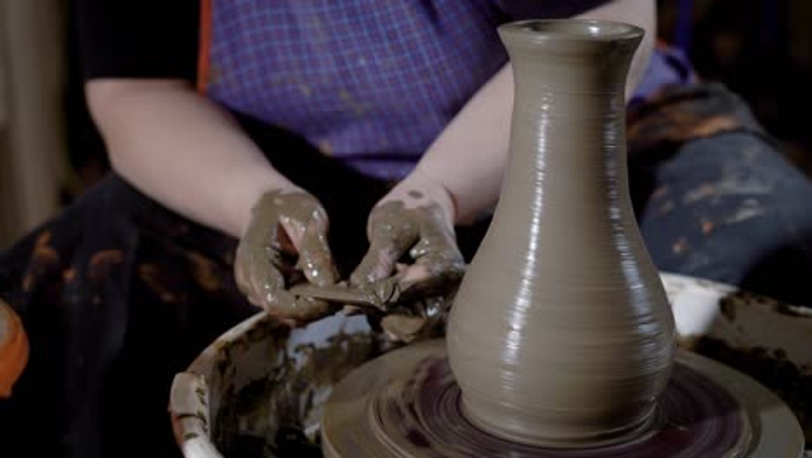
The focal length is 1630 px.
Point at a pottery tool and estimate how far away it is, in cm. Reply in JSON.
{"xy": [351, 294], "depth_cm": 135.0}
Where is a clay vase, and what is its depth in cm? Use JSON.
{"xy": [563, 255], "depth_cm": 123.9}
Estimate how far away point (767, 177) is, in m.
1.668
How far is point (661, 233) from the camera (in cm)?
165.4
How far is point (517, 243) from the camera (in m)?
1.253
